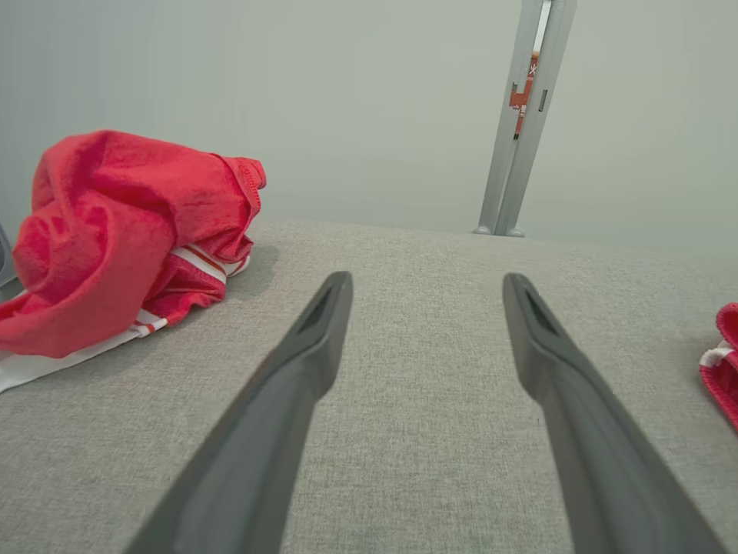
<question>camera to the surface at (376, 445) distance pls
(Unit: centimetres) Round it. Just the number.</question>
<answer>20</answer>
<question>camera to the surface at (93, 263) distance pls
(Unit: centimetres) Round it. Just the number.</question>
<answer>21</answer>
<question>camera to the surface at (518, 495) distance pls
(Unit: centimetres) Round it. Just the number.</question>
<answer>18</answer>
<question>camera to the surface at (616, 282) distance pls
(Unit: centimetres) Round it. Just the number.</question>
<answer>33</answer>
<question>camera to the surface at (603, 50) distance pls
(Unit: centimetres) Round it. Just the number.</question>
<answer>53</answer>
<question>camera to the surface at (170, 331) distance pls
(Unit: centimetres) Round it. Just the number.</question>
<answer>27</answer>
